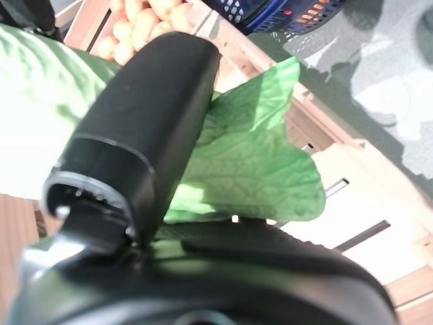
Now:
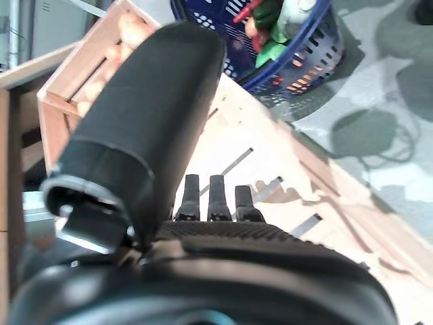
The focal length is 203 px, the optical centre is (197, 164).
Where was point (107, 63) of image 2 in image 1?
[112, 16]
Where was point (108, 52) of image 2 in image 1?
[111, 3]
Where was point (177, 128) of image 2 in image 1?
on the gripper
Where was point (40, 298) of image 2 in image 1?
on the gripper
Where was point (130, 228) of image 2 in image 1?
on the gripper
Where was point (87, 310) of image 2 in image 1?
on the gripper
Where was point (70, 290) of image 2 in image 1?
on the gripper
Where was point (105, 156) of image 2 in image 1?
on the gripper
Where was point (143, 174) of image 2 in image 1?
on the gripper
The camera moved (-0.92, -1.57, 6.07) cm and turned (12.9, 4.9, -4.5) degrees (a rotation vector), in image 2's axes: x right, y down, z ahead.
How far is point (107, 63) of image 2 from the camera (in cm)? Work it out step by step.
Match in image 1: (112, 16)
Lens distortion: small
With the camera's turn undone = (112, 16) rotated by (-12.9, -4.9, 4.5) degrees = (112, 67)
Shift in x = 112 - 107 = 5 px, too small to triangulate
Estimated depth ≈ 60.4 cm
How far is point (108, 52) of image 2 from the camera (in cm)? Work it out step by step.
Match in image 1: (111, 3)
Lens distortion: small
With the camera's turn undone = (111, 3) rotated by (-12.9, -4.9, 4.5) degrees = (113, 57)
Shift in x = 113 - 108 = 5 px, too small to triangulate
Estimated depth ≈ 58.5 cm
